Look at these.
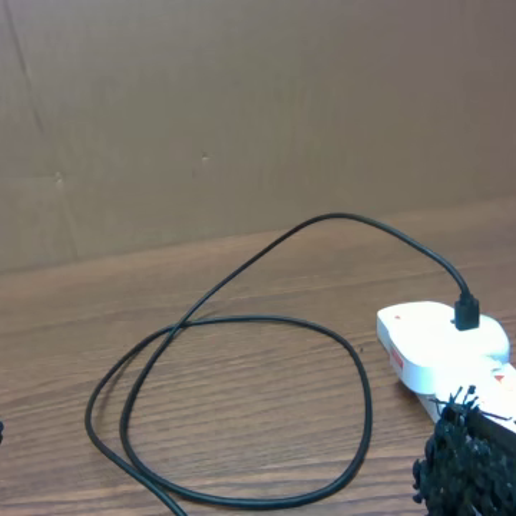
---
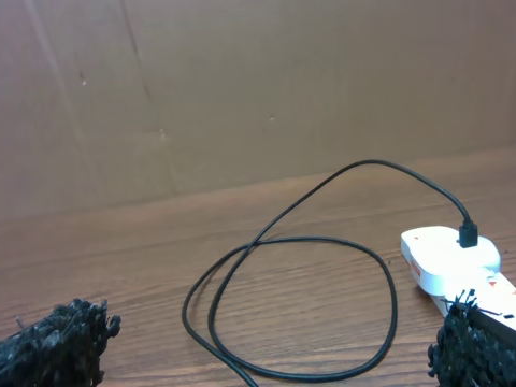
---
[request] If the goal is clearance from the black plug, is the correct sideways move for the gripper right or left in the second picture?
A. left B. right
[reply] A. left
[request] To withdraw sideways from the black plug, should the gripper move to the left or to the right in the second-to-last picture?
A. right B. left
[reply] B. left
